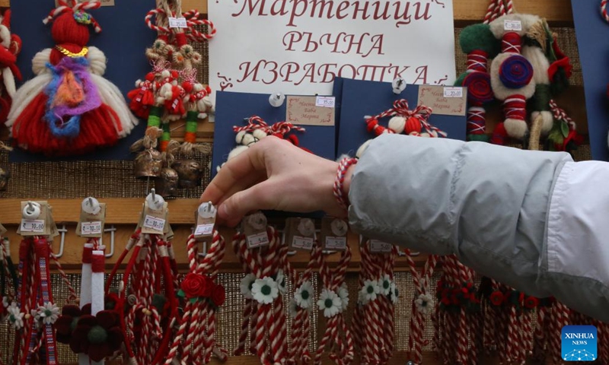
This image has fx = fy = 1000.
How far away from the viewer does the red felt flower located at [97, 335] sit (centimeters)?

From the lens, the red felt flower located at [97, 335] is about 106 cm away.

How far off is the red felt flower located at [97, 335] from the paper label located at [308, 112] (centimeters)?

The actual distance between the paper label located at [308, 112] and the red felt flower located at [97, 335] is close to 39 cm.

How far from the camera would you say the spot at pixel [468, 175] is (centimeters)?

The estimated depth of the spot at pixel [468, 175] from the camera is 94 cm.

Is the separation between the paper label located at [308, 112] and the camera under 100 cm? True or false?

false

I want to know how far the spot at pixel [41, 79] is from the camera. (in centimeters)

Seen from the camera, the spot at pixel [41, 79] lies at a depth of 124 cm.

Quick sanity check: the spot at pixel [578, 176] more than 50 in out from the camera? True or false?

false

